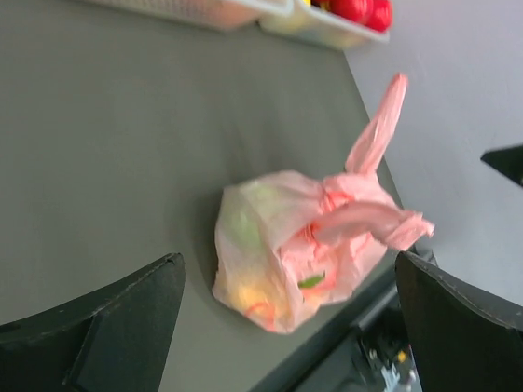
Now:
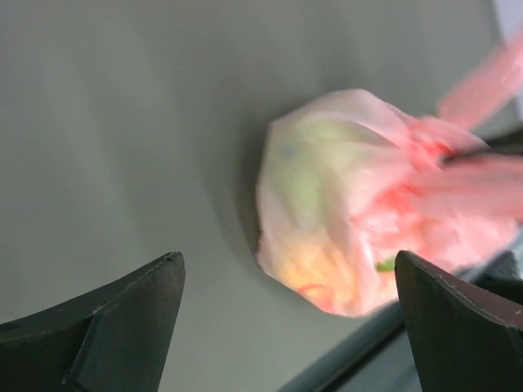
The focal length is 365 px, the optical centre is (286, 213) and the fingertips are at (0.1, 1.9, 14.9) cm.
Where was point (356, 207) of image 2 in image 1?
[284, 240]
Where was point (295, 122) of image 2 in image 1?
[240, 188]
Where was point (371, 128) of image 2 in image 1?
[292, 188]
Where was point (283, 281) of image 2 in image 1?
[235, 306]
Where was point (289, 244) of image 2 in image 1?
[240, 272]
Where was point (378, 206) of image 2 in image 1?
[297, 240]
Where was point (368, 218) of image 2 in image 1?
[290, 249]
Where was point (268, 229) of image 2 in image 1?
[225, 262]
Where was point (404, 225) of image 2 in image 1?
[317, 254]
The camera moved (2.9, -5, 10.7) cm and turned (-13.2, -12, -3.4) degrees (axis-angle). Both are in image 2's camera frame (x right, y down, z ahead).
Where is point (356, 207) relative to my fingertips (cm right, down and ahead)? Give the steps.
Match in image 1: (284, 240)
Lens distortion: small
With the camera's turn undone = (284, 240) rotated by (13.2, 12, 3.4) degrees = (363, 157)
Shift in y = 157 − 207 = -50 px
Pixels from centre = 157 − 213 = -56 px
Depth = (focal length × move down − pixels from centre × move ahead) / shift = (365 × (-5) − (-56) × 10.7) / (-50) = (-1825 − (-599.2)) / (-50) = -1225.8 / (-50) = 24.5 cm
Right of the camera = (x − centre x) × depth / focal length = (356 − 286) × 24.5 / 365 = 4.7 cm
Down from the camera = (y − centre y) × depth / focal length = (207 − 213) × 24.5 / 365 = -0.4 cm
From the fingertips = (right, down, depth) − fingertips = (4.7, -0.4, 24.5) − (0.1, 1.9, 14.9) = (4.6, -2.3, 9.6) cm
If I closed now, would that point be between the fingertips? no
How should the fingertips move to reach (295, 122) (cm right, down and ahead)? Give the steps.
Match in image 1: (240, 188)
Lens distortion: small
With the camera's turn undone = (240, 188) rotated by (13.2, 12, 3.4) degrees = (321, 100)
Shift in x = 321 − 295 = 26 px
Pixels from centre = 321 − 286 = 35 px
Depth = (focal length × move right − pixels from centre × move ahead) / shift = (365 × 2.9 − 35 × 10.7) / 26 = (1058.5 − 374.5) / 26 = 684 / 26 = 26.3 cm
Right of the camera = (x − centre x) × depth / focal length = (295 − 286) × 26.3 / 365 = 0.6 cm
Down from the camera = (y − centre y) × depth / focal length = (122 − 213) × 26.3 / 365 = -6.6 cm
From the fingertips = (right, down, depth) − fingertips = (0.6, -6.6, 26.3) − (0.1, 1.9, 14.9) = (0.5, -8.5, 11.4) cm
If I closed now, would that point be between the fingertips? no
